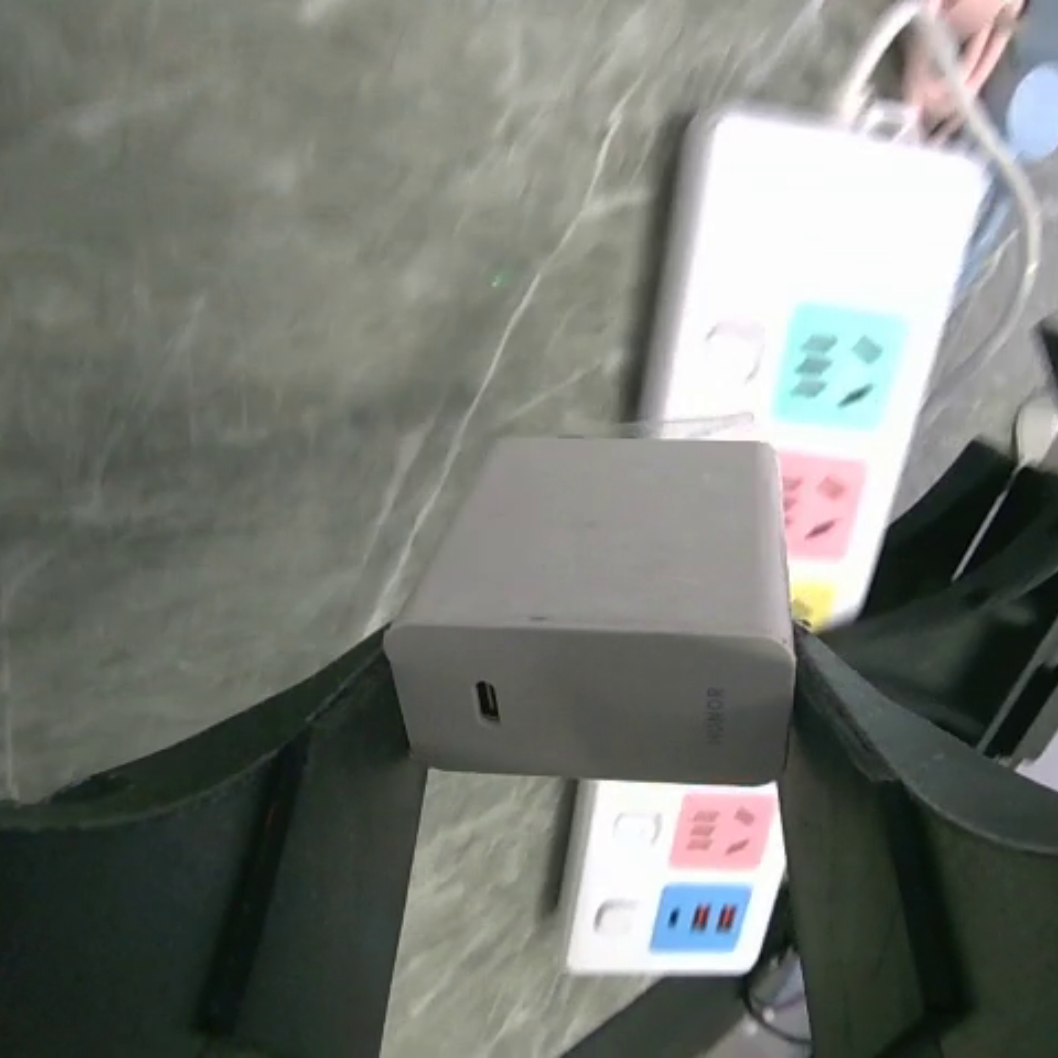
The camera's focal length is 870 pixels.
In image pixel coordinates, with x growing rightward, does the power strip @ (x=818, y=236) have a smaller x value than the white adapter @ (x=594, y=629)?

no

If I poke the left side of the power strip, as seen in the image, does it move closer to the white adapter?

no

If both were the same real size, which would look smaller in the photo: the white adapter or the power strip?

the power strip

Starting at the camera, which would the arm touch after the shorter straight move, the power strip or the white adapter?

the white adapter

